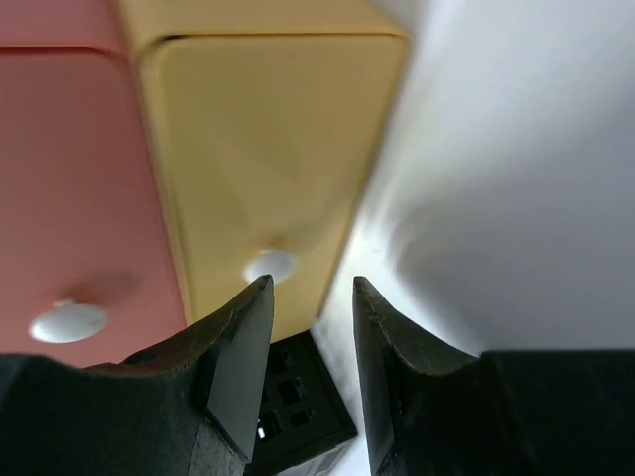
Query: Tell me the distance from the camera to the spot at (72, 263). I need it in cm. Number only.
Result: 12.2
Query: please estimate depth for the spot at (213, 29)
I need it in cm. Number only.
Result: 8.5
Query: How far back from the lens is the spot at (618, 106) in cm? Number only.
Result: 7.2
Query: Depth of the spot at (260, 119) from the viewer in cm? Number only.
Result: 10.7
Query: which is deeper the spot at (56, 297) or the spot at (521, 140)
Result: spot at (56, 297)
